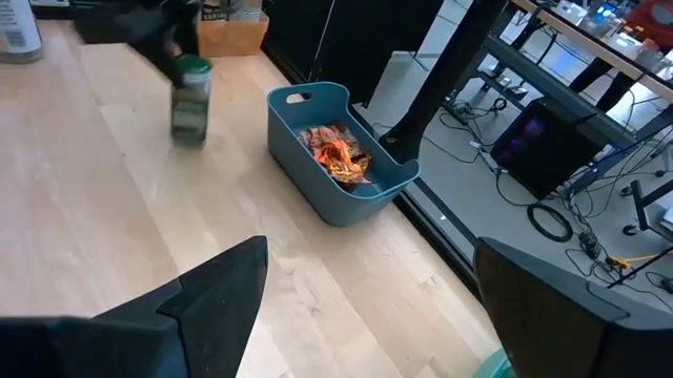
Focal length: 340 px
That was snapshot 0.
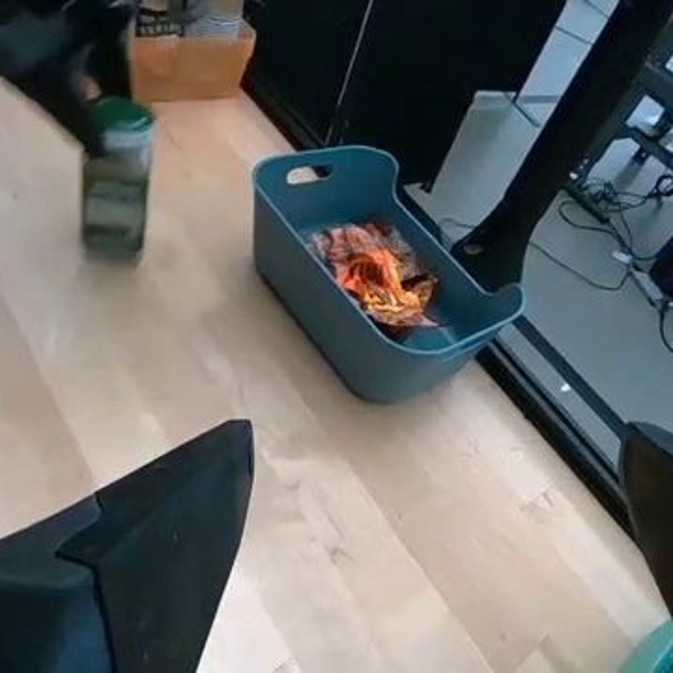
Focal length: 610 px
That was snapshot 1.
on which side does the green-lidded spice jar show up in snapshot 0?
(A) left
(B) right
A
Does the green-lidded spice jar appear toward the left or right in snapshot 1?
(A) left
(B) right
A
